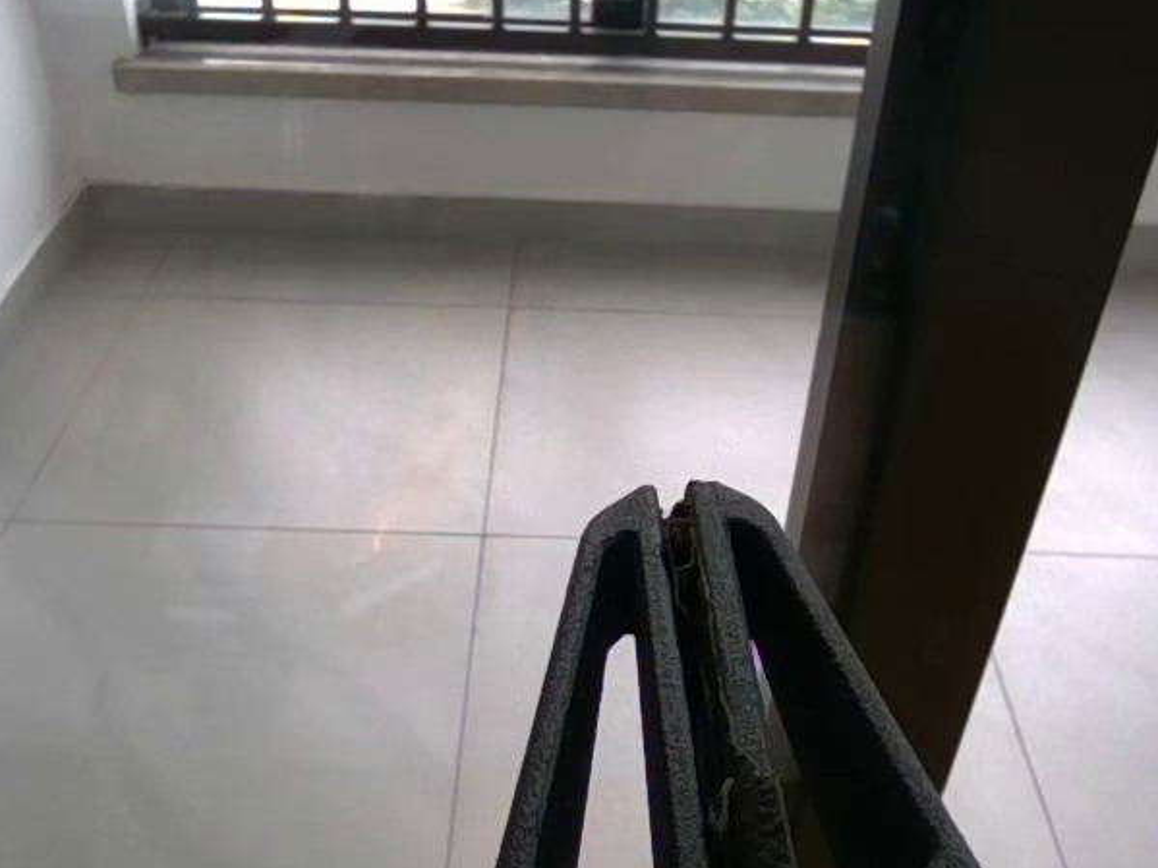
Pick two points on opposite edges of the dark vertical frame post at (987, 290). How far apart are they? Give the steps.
Real size ≈ 12.2 cm
Endpoints: (839, 242), (1096, 326)
Size in the image = √((1096 - 839)² + (326 - 242)²) = 270 px
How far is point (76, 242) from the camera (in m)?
2.078
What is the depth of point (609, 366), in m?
1.893
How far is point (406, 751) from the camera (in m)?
1.335
